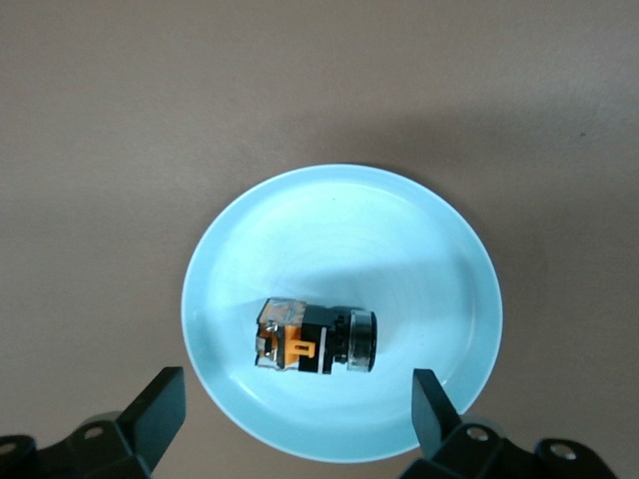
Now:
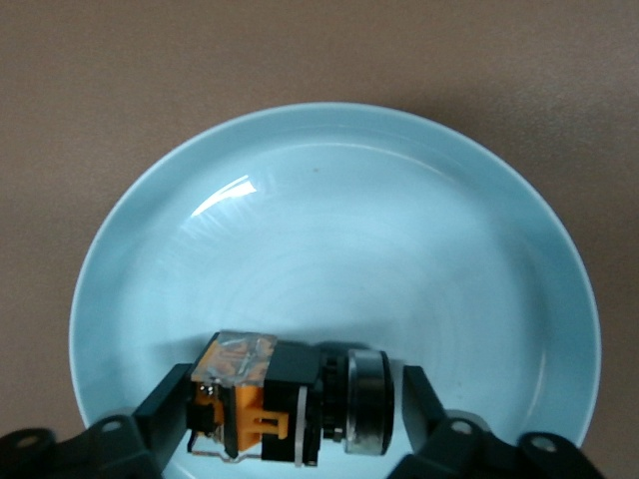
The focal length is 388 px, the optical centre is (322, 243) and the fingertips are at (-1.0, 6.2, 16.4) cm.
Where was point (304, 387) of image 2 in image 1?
[324, 327]
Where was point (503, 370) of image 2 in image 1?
[449, 324]
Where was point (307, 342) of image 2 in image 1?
[325, 306]
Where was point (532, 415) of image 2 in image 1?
[468, 350]
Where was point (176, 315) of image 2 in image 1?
[243, 287]
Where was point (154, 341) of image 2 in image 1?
[229, 302]
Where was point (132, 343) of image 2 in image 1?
[215, 303]
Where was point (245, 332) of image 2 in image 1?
[286, 299]
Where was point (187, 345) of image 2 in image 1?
[249, 305]
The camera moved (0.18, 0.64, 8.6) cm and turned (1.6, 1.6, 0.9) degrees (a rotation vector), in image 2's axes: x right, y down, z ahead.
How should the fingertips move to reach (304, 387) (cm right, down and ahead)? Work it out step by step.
Same point in image 1: (324, 327)
Lens distortion: small
Without the rotation = (324, 327) rotated by (-1.6, -1.6, -0.9) degrees = (315, 338)
Shift in y = 338 - 387 = -49 px
Pixels from centre = 338 - 243 = 95 px
Depth = (focal length × move down - pixels from centre × move ahead) / shift = (388 × 0.64 - 95 × 8.6) / (-49) = (248.32 - 817) / (-49) = -568.68 / (-49) = 11.6 cm
Right of the camera = (x - centre x) × depth / focal length = (304 - 322) × 11.6 / 388 = -0.5 cm
Down from the camera = (y - centre y) × depth / focal length = (387 - 243) × 11.6 / 388 = 4.3 cm
Offset = (right, down, depth) - fingertips = (-0.5, 4.3, 11.6) - (-1.0, 6.2, 16.4) = (0.5, -1.9, -4.8) cm
Would the fingertips close on that exact spot? no
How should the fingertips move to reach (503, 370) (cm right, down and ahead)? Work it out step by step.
Same point in image 1: (449, 324)
Lens distortion: small
Without the rotation = (449, 324) rotated by (-1.6, -1.6, -0.9) degrees = (439, 333)
Shift in x = 439 - 503 = -64 px
Pixels from centre = 439 - 322 = 117 px
Depth = (focal length × move right - pixels from centre × move ahead) / shift = (388 × 0.18 - 117 × 8.6) / (-64) = (69.84 - 1006.2) / (-64) = -936.36 / (-64) = 14.6 cm
Right of the camera = (x - centre x) × depth / focal length = (503 - 322) × 14.6 / 388 = 6.8 cm
Down from the camera = (y - centre y) × depth / focal length = (370 - 243) × 14.6 / 388 = 4.8 cm
Offset = (right, down, depth) - fingertips = (6.8, 4.8, 14.6) - (-1.0, 6.2, 16.4) = (7.8, -1.4, -1.8) cm
Would the fingertips close on that exact spot? no
